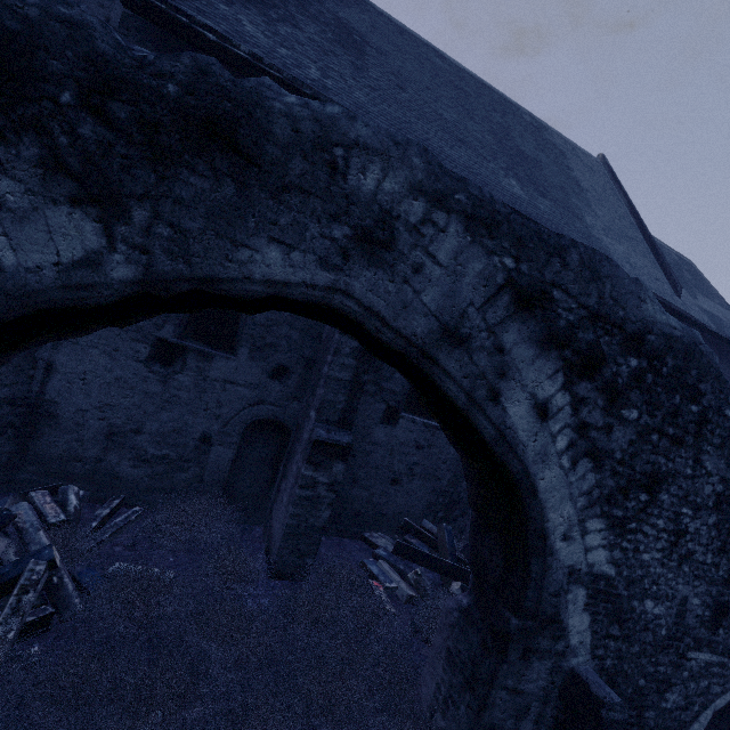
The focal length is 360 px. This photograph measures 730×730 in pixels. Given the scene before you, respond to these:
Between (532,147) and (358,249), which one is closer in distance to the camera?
(358,249)

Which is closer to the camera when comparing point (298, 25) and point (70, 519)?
point (70, 519)

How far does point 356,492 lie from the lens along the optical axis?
7.20m

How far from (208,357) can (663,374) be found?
19.5ft

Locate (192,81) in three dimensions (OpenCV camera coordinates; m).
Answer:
(-0.96, -1.57, 2.03)

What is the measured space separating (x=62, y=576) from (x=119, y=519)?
57.5 inches

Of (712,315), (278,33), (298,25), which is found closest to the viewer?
(278,33)

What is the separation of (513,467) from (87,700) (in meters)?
3.68

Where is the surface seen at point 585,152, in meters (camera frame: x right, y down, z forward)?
(8.08, -7.79, 13.36)

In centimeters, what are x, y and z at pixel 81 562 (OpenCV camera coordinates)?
(-348, 243, 448)

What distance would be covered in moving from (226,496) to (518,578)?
5.04m

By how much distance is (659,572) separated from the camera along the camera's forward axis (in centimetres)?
326

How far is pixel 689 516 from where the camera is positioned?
329cm

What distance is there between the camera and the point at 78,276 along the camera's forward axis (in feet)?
6.54

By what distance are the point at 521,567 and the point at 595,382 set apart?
1.62m

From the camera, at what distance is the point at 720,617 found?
3477 millimetres

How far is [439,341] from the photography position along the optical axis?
251cm

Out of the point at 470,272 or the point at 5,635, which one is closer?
the point at 470,272

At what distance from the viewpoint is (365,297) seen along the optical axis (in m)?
2.37

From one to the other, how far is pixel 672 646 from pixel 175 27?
9436mm

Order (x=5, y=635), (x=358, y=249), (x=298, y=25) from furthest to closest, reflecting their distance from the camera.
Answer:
(x=298, y=25), (x=5, y=635), (x=358, y=249)

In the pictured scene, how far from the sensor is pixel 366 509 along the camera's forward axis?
731cm

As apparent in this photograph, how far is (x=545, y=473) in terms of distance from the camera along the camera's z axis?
2.86 meters
